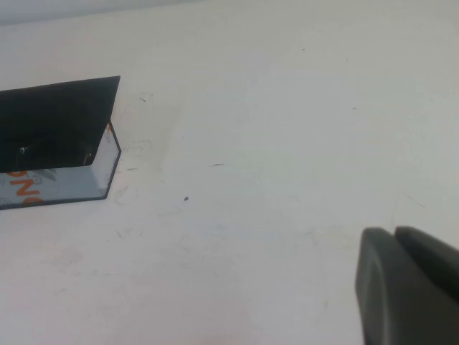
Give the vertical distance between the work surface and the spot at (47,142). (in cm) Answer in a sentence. Its height is 3.7 centimetres.
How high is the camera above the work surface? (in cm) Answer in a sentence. The camera is at 23.7 centimetres.
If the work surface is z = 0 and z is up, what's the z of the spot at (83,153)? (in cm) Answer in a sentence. It's 3.5 centimetres up.
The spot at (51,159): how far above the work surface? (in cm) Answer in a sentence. Its height is 3.5 centimetres.
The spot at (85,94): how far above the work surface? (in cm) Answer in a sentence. It's 4.7 centimetres up.
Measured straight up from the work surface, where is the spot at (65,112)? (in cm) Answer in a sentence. It's 4.4 centimetres up.
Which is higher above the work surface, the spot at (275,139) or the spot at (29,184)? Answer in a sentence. It's the spot at (29,184).
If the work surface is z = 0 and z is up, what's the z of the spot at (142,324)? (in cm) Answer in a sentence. It's 0.0 centimetres up.
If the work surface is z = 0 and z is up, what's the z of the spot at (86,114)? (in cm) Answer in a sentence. It's 4.2 centimetres up.
